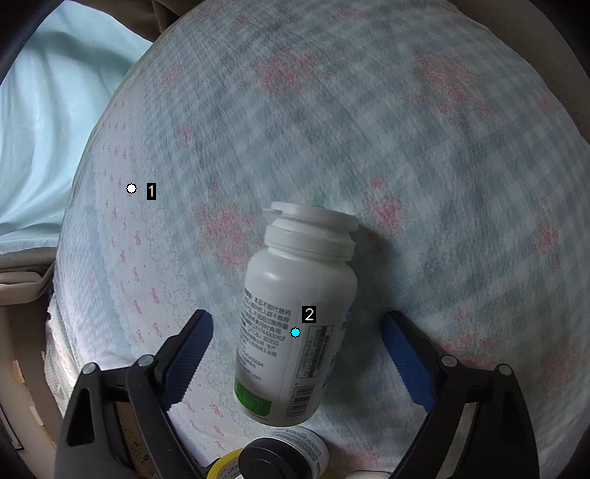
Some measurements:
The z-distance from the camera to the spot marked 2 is 8.0 centimetres.
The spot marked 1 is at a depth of 19.4 centimetres.
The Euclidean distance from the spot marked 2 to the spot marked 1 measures 23.6 centimetres.
